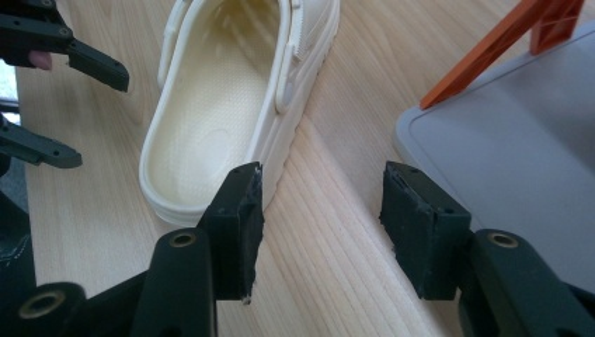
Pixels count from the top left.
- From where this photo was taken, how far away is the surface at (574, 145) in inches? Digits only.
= 8.5
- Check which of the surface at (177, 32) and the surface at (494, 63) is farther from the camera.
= surface at (494, 63)
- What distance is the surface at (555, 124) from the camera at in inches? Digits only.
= 8.8
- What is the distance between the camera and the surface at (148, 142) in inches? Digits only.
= 7.4
